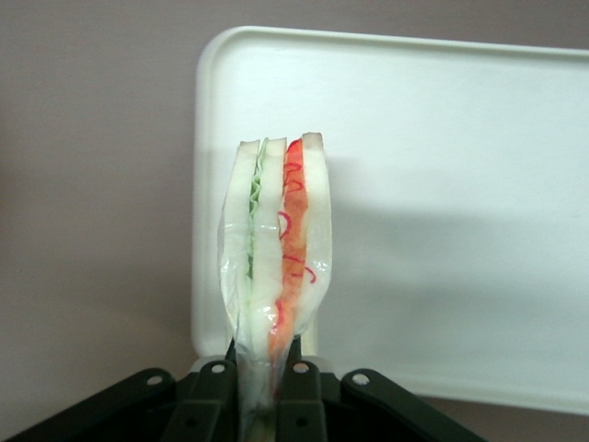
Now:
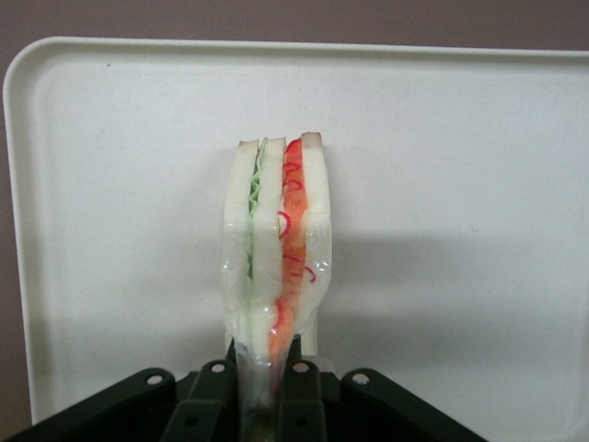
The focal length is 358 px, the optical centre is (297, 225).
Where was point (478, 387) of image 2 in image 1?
[551, 347]
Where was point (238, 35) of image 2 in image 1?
[392, 30]
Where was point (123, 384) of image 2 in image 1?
on the gripper
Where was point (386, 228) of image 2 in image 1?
[495, 206]
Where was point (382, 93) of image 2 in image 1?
[511, 88]
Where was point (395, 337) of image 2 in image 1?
[486, 297]
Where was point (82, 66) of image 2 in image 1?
[260, 50]
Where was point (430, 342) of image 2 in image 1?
[516, 305]
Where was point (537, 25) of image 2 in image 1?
out of view
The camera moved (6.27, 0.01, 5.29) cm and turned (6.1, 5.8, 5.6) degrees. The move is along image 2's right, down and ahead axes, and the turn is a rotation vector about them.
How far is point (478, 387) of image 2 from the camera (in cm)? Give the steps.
In image 1: (551, 347)
Lens distortion: small
Corrected for the turn = (551, 347) rotated by (-6.1, -5.8, -5.6) degrees = (520, 358)
Shift in x = 520 − 478 = 42 px
Pixels from centre = 520 − 297 = 223 px
Depth = (focal length × move right − pixels from centre × move ahead) ÷ shift = (358 × 6.27 − 223 × 5.29) ÷ 42 = (2244.66 − 1179.67) ÷ 42 = 1064.99 ÷ 42 = 25.4 cm
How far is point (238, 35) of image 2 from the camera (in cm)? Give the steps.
In image 1: (392, 30)
Lens distortion: small
Corrected for the turn = (392, 30) rotated by (-6.1, -5.8, -5.6) degrees = (334, 74)
Shift in x = 334 − 238 = 96 px
Pixels from centre = 334 − 297 = 37 px
Depth = (focal length × move right − pixels from centre × move ahead) ÷ shift = (358 × 6.27 − 37 × 5.29) ÷ 96 = (2244.66 − 195.73) ÷ 96 = 2048.93 ÷ 96 = 21.3 cm
